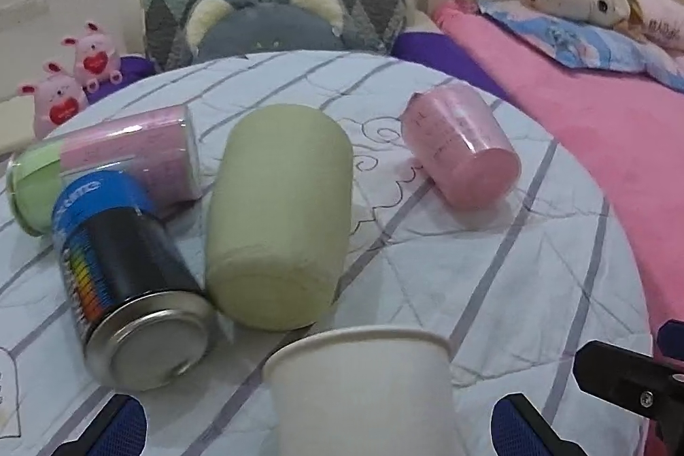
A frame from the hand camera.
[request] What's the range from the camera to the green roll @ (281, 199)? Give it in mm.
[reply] 182
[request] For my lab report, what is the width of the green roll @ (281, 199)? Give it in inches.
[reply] 2.7
